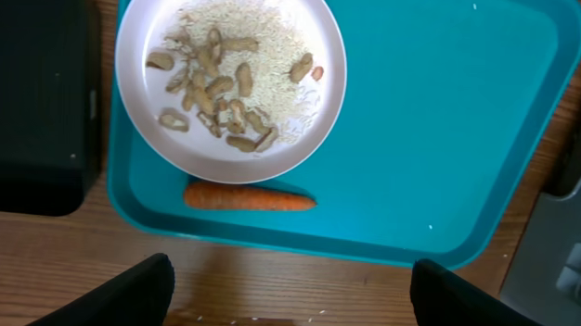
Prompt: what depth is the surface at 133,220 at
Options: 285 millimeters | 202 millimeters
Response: 285 millimeters

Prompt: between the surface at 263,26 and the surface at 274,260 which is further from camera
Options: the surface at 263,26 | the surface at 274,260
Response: the surface at 274,260

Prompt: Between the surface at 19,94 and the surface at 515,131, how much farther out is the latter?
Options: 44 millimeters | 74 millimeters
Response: 74 millimeters

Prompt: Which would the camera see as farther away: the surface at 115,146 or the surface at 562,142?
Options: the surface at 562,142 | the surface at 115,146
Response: the surface at 562,142

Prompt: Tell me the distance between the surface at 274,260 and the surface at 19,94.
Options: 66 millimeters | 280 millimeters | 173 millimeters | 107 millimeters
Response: 280 millimeters

